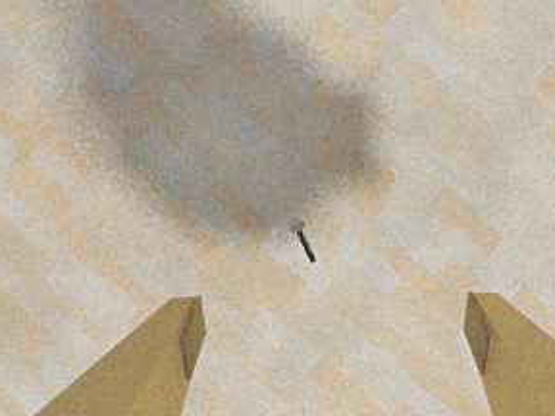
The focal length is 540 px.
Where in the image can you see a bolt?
[303, 241]

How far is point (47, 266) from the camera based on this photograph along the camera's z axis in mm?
275

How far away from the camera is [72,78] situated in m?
0.260

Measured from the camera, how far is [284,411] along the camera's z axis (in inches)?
10.07

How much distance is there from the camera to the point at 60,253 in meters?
0.272

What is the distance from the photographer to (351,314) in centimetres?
24.2

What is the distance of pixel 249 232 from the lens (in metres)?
0.249

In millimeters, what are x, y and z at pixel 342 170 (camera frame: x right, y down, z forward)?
(29, -16, 236)

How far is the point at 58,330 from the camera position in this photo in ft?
0.913

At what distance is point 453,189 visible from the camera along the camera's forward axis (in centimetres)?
22.5
